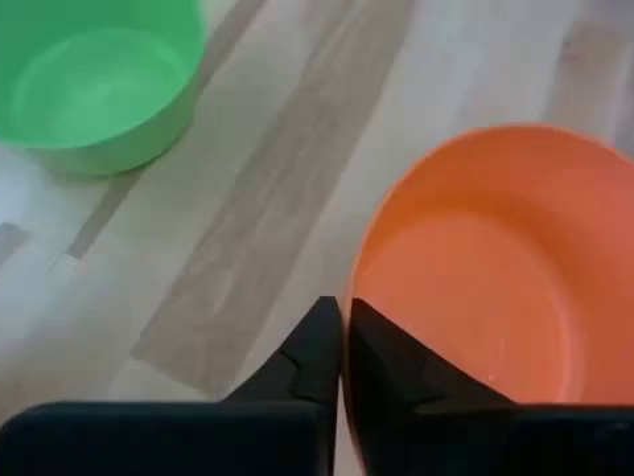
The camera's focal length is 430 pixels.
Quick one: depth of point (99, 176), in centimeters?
20.6 cm.

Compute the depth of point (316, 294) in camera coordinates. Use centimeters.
Around 19.9 cm.

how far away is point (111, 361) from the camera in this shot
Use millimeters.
About 181 mm from the camera.

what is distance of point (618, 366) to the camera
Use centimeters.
Depth: 13.7 cm.

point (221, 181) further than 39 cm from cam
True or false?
false

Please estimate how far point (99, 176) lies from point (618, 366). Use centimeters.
About 22.5 cm apart.

